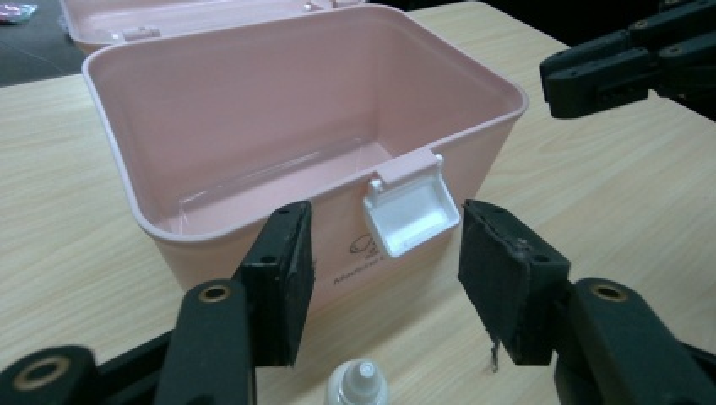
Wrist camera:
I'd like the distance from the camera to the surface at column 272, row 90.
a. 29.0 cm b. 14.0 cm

a. 29.0 cm

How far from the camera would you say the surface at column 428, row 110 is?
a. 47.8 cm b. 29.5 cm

b. 29.5 cm

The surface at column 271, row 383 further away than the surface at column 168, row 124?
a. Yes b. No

b. No

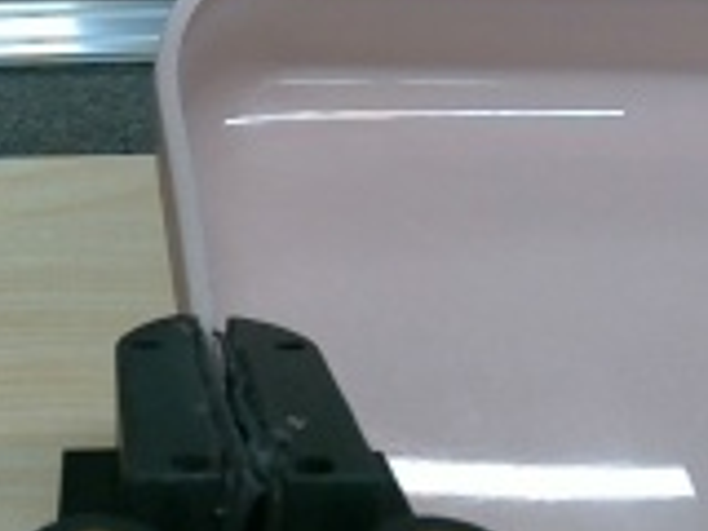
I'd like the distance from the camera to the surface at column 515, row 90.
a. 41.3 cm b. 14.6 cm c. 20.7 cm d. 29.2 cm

c. 20.7 cm

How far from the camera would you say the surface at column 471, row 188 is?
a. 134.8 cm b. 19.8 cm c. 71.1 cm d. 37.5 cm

b. 19.8 cm

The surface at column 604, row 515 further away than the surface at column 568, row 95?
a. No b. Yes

a. No

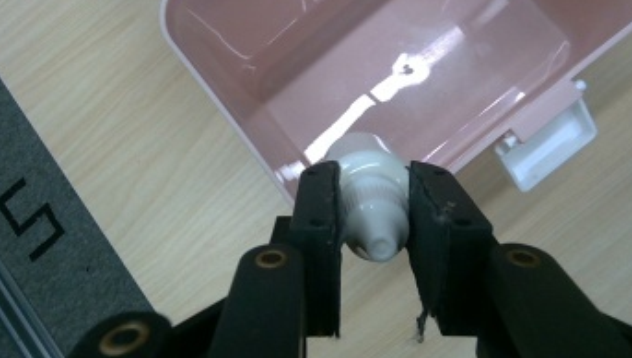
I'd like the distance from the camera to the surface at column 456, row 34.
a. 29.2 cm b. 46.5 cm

a. 29.2 cm

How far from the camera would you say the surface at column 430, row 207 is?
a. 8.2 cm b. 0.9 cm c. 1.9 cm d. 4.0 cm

a. 8.2 cm

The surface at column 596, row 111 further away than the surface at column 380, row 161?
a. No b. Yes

b. Yes

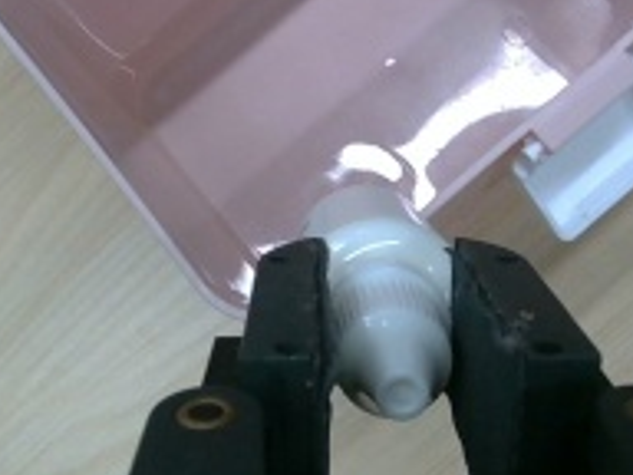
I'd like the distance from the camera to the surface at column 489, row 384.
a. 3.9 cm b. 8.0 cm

b. 8.0 cm

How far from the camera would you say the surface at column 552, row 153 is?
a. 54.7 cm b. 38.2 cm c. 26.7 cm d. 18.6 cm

d. 18.6 cm

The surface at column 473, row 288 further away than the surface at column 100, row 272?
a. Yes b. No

b. No

